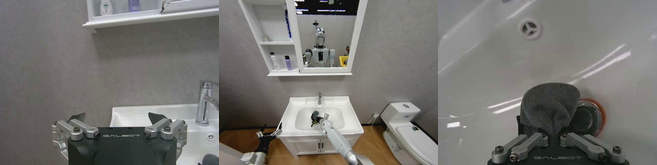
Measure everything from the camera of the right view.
The range offset of the spot at pixel x=466, y=161 beyond the spot at pixel x=562, y=77 is 4.8 centimeters.
The range offset of the spot at pixel x=478, y=12 beyond the spot at pixel x=595, y=89 is 5.3 centimeters.
The photo places the spot at pixel x=451, y=0 at a depth of 27.9 centimeters.
